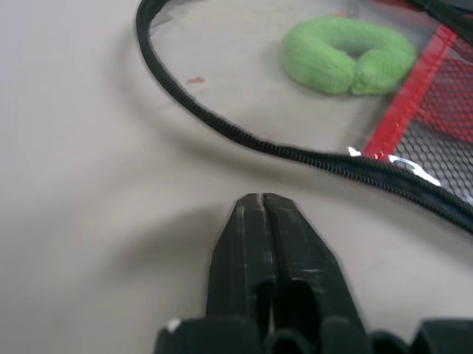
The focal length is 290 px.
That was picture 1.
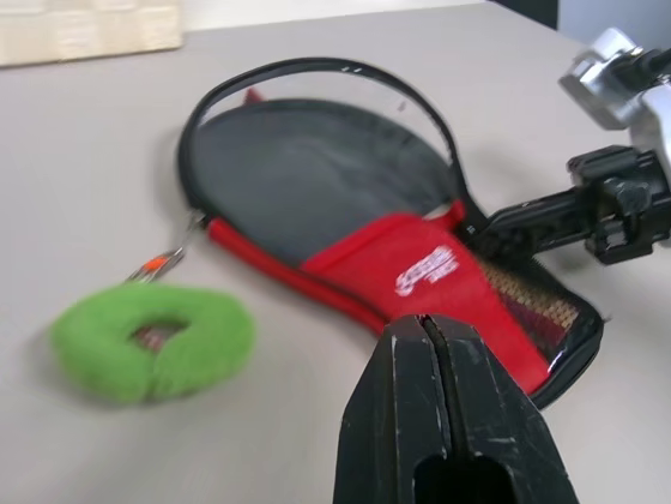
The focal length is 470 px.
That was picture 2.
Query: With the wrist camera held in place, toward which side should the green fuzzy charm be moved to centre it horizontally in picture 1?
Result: Left.
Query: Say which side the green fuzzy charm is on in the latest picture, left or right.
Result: Left.
